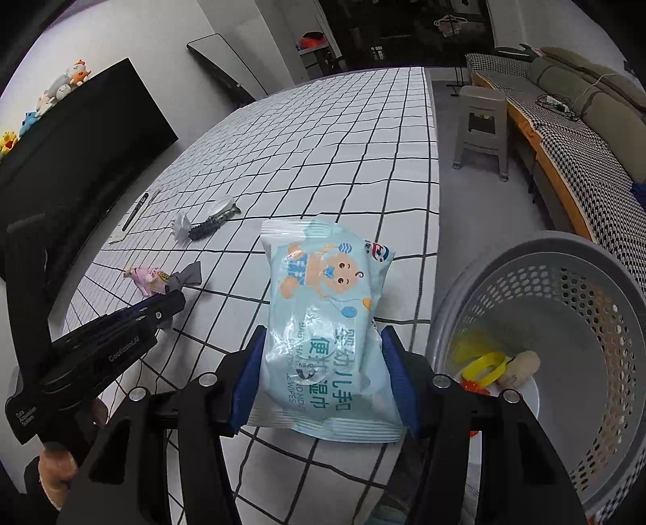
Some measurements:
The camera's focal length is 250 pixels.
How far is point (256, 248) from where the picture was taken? 9.0 in.
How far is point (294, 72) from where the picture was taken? 68.5 in.
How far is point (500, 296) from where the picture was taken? 8.4 in.
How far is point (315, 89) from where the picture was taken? 24.9 in.
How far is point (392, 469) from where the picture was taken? 3.7 in.
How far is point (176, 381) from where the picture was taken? 6.7 in.
